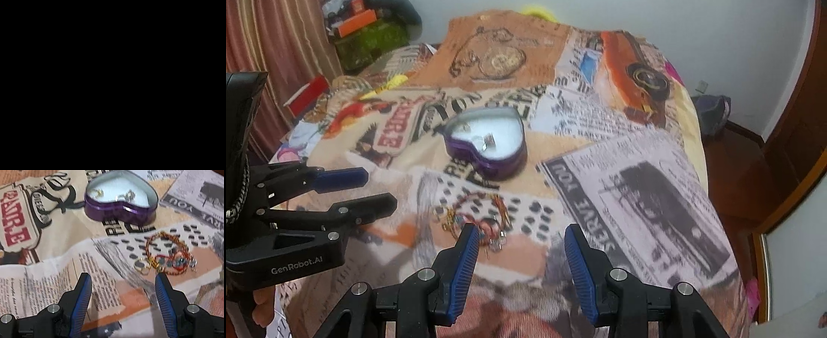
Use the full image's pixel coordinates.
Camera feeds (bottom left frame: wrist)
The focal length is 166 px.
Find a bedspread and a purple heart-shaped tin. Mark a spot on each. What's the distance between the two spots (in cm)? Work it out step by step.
Bedspread: at (21, 250), depth ≈ 19.4 cm
Purple heart-shaped tin: at (120, 200), depth ≈ 20.5 cm
Difference in the image plane ≈ 15.0 cm
Depth difference = 20.5 - 19.4 = 1.1 cm
Distance = √(difference in the image plane² + depth difference²) = √(15.0² + 1.1²) = 15.0 cm
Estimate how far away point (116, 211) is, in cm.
21.5
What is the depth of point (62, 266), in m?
0.186
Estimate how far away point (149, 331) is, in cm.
13.1
